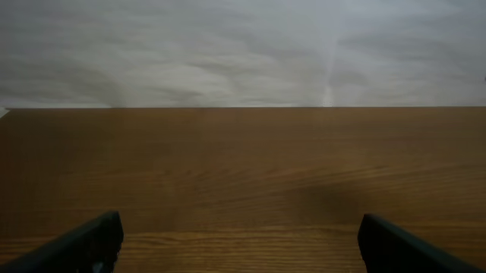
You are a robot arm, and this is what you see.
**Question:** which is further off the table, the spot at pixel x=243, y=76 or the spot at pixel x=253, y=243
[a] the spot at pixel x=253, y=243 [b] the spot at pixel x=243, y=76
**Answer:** b

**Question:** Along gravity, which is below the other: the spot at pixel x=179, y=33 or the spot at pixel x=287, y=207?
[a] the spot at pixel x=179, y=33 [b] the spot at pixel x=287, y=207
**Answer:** b

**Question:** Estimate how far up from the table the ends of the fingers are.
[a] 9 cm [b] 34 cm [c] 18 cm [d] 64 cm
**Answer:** c

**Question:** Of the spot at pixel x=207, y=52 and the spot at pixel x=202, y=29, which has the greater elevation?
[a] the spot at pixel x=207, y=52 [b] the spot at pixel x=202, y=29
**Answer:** b

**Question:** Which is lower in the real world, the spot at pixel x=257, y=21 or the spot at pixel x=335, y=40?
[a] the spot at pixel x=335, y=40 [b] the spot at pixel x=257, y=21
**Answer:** a

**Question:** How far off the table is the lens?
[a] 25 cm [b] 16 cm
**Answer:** a

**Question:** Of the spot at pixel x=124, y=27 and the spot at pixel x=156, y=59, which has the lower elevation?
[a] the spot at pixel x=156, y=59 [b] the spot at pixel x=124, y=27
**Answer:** a

